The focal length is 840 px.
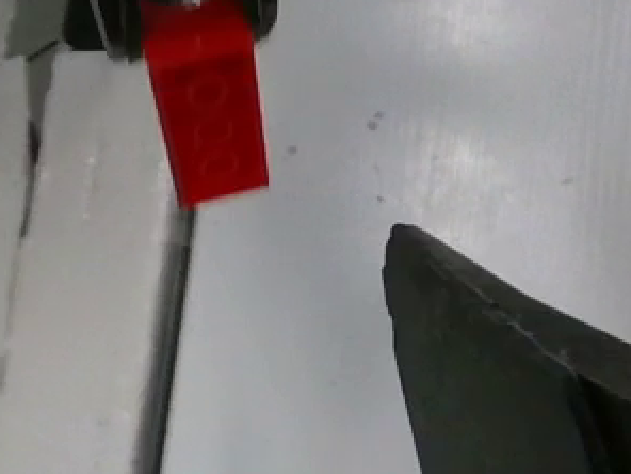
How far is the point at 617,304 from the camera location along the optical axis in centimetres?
33.0

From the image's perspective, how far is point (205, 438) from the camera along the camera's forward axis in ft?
1.259

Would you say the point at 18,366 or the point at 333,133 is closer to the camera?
the point at 333,133

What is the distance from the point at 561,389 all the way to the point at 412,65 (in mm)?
302

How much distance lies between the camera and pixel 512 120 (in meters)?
0.353

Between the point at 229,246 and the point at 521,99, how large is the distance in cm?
14.4

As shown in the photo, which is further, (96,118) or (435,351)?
(96,118)

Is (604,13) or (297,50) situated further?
(297,50)

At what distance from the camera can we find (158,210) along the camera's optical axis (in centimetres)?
40.4

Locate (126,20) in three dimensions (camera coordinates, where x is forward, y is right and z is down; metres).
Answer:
(0.115, -0.027, -0.031)

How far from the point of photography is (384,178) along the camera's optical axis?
0.370 m

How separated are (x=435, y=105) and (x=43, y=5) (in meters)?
0.248

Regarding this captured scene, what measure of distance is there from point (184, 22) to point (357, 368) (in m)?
0.261

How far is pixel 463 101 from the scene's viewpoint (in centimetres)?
36.2

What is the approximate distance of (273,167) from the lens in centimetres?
39.1

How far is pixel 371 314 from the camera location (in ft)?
1.193

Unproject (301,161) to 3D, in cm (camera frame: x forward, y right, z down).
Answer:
(38.6, -0.7, -3.5)

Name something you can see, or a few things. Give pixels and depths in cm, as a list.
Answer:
- red lego (203, 103): 12.3 cm
